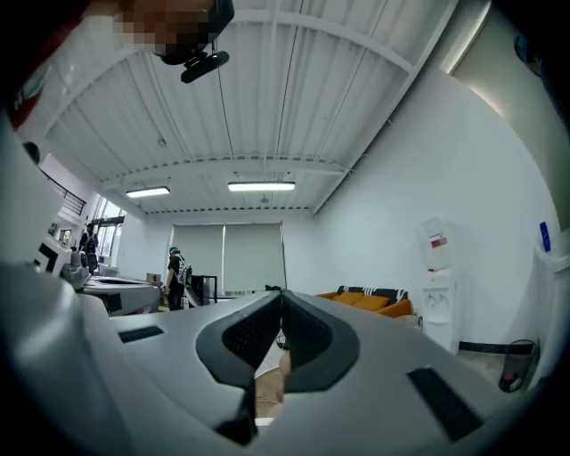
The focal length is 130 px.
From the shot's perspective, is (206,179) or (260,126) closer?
(260,126)

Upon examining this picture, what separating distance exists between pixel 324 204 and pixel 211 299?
361.2 centimetres

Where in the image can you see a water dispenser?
[436,298]

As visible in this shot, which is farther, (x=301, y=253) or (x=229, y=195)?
(x=301, y=253)

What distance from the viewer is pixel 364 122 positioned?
1441 millimetres

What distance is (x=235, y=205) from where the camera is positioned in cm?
347.8

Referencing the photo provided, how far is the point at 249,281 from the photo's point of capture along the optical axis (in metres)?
3.32

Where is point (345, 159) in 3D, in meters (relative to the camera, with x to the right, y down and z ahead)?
(1.061, -1.164, 2.134)

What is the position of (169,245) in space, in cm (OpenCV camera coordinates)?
(-331.0, 56.8, 315.9)

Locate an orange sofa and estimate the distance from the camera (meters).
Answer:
(370, 302), 1.520 meters

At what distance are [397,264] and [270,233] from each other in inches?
119.09

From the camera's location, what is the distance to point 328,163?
222.0 cm

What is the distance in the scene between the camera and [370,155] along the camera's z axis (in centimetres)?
174.5

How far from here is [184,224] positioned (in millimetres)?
3408

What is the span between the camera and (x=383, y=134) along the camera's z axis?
1.43m

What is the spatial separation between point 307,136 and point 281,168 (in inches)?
25.09

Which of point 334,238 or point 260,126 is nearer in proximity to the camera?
point 260,126

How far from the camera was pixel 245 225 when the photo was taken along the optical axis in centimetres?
374.0

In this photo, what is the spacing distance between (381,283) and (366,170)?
1.74m

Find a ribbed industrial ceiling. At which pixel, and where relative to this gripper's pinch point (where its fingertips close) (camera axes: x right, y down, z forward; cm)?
[268, 108], offset (-18.9, -144.7, 119.0)
